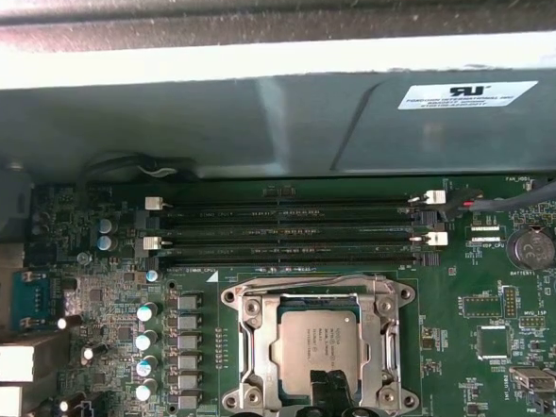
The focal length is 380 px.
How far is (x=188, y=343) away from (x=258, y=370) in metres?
0.039

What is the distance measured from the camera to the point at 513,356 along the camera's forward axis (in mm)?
191

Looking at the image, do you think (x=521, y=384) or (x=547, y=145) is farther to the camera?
(x=521, y=384)

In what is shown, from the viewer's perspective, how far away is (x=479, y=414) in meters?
0.189

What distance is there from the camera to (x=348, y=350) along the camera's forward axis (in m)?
0.188

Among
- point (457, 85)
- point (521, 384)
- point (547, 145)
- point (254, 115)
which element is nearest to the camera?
point (457, 85)

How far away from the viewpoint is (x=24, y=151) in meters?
0.148

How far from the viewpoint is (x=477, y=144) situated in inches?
5.78

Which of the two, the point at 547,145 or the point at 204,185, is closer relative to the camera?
the point at 547,145

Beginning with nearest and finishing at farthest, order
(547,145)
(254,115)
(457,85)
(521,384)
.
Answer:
(457,85) < (254,115) < (547,145) < (521,384)

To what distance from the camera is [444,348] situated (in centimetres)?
19.3

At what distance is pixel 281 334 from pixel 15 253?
0.139 meters

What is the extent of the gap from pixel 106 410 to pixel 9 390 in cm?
4.7

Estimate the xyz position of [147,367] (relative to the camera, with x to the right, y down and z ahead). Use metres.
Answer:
(-0.068, 0.083, 0.192)

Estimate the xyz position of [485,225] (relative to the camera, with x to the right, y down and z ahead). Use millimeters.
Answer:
(110, 9, 197)

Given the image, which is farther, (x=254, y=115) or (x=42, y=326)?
(x=42, y=326)

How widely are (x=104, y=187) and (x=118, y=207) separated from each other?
14mm

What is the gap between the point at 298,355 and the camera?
0.620 feet

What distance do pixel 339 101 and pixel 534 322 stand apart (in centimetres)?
17.2

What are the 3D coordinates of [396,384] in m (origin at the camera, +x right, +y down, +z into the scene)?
(0.061, 0.090, 0.188)

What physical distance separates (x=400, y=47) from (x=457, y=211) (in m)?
0.142

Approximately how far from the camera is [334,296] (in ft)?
0.639

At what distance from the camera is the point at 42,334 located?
0.196 metres
